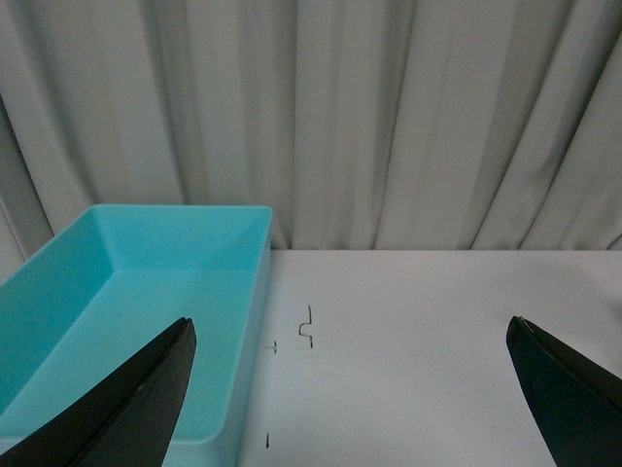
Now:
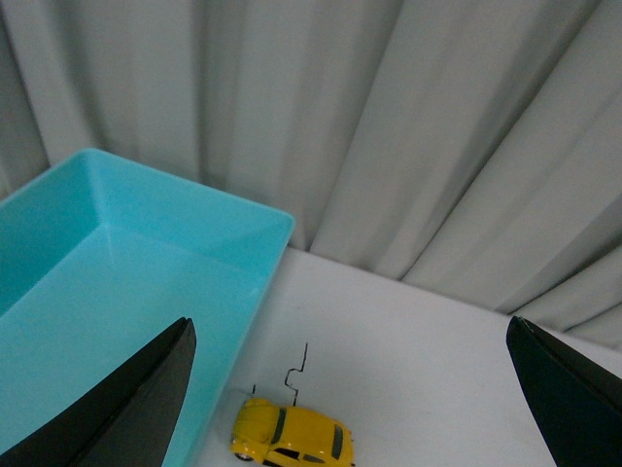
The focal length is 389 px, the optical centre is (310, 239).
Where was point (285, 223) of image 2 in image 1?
[264, 214]
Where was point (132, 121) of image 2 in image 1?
[123, 178]
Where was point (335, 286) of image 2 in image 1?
[321, 265]
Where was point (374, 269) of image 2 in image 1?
[348, 245]
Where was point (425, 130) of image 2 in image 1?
[341, 111]
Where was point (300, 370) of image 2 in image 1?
[309, 323]
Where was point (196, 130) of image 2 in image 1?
[175, 167]
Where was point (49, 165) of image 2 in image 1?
[58, 244]
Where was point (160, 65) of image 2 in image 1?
[138, 124]
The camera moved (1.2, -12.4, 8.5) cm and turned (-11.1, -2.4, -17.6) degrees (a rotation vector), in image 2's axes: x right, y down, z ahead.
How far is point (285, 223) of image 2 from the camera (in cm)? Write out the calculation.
Match in image 1: (264, 214)
Lens distortion: small
Corrected for the turn = (264, 214) rotated by (11.1, 2.4, 17.6) degrees = (301, 127)
Parallax in y = 127 - 223 = -96 px
Pixels from centre = 127 - 239 = -112 px
Depth = (focal length * move down - pixels from centre * move ahead) / parallax = (389 * (-12.4) - (-112) * 8.5) / (-96) = (-4823.6 - (-952)) / (-96) = -3871.6 / (-96) = 40.3 cm
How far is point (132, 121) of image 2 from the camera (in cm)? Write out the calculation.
Match in image 1: (123, 178)
Lens distortion: small
Corrected for the turn = (123, 178) rotated by (11.1, 2.4, 17.6) degrees = (171, 45)
Parallax in y = 45 - 121 = -76 px
Pixels from centre = 45 - 239 = -194 px
Depth = (focal length * move down - pixels from centre * move ahead) / parallax = (389 * (-12.4) - (-194) * 8.5) / (-76) = (-4823.6 - (-1649)) / (-76) = -3174.6 / (-76) = 41.8 cm
